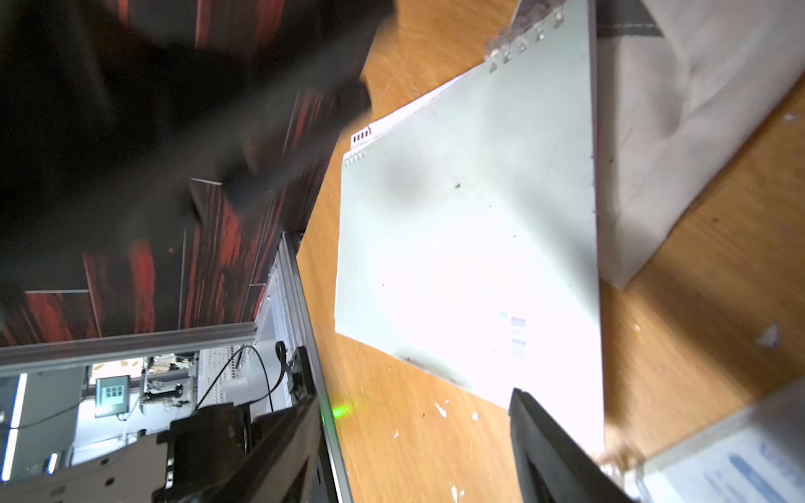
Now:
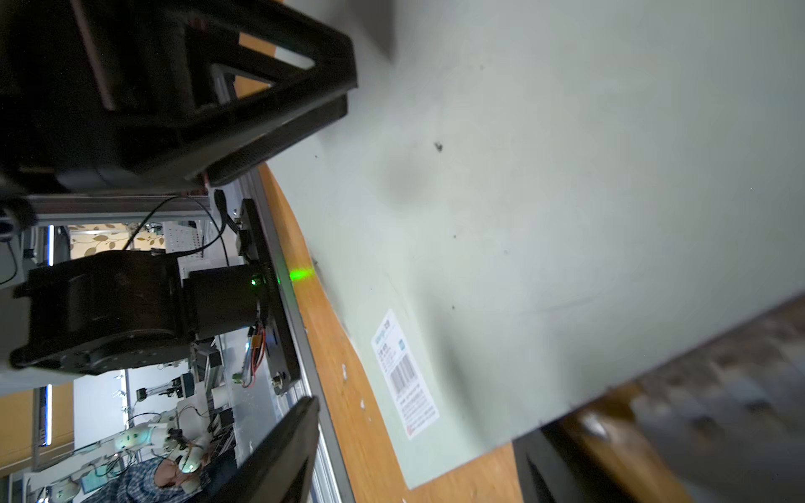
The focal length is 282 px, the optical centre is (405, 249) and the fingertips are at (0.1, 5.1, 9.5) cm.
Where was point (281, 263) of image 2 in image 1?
[326, 401]
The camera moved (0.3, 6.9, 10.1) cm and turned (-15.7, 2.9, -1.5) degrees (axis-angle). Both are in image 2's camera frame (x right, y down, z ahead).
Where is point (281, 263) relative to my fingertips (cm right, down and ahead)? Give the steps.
In image 1: (326, 401)
Lens distortion: small, but non-square pixels can throw off triangulation
Estimated depth: about 28.7 cm
Right of the camera = (x - centre x) * depth / focal length = (281 - 405) * 28.7 / 282 = -12.6 cm
Down from the camera = (y - centre y) * depth / focal length = (263 - 249) * 28.7 / 282 = 1.4 cm
Offset = (right, down, depth) - fingertips = (-12.6, 1.4, 28.7) - (0.1, 5.1, 9.5) = (-12.7, -3.7, 19.2) cm
Between the fingers? no
